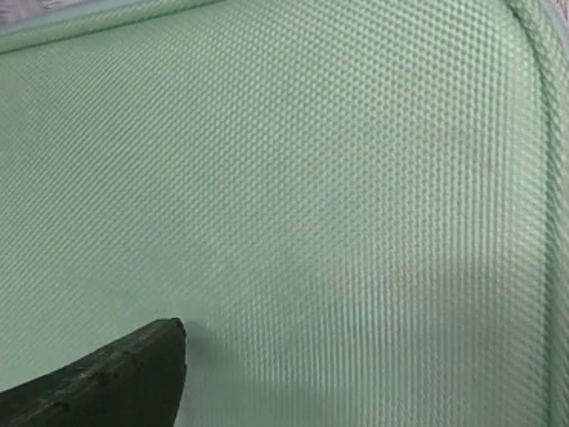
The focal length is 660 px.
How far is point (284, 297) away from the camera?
0.492 ft

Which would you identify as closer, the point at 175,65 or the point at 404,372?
the point at 404,372

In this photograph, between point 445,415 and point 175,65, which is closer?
point 445,415

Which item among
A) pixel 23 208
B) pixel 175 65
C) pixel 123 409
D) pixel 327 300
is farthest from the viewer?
pixel 23 208

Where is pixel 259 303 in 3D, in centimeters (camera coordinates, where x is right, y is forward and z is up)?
(-0.5, 15.4, -2.1)

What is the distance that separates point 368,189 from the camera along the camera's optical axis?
0.139 m

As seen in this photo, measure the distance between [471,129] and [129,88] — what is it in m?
0.089

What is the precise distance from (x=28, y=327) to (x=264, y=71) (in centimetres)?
10.1

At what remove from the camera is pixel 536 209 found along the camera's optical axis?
12.1 cm

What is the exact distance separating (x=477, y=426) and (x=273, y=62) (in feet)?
0.295

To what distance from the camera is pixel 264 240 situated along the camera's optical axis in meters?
0.153

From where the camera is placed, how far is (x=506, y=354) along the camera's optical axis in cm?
12.4

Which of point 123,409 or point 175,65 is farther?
point 175,65

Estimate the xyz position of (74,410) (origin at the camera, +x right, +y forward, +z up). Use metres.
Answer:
(-0.031, 0.103, -0.030)

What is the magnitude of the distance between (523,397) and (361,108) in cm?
6.8

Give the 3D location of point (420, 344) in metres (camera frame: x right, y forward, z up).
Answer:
(0.028, 0.133, -0.027)

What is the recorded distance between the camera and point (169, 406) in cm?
14.4

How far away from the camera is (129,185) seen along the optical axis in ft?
0.569

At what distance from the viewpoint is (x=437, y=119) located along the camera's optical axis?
13.1 centimetres

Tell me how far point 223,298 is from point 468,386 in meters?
0.062

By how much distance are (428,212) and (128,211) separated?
0.080 metres

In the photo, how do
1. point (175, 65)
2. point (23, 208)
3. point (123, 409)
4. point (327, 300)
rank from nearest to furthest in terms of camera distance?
1. point (123, 409)
2. point (327, 300)
3. point (175, 65)
4. point (23, 208)

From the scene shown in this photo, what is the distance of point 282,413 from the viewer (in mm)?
151
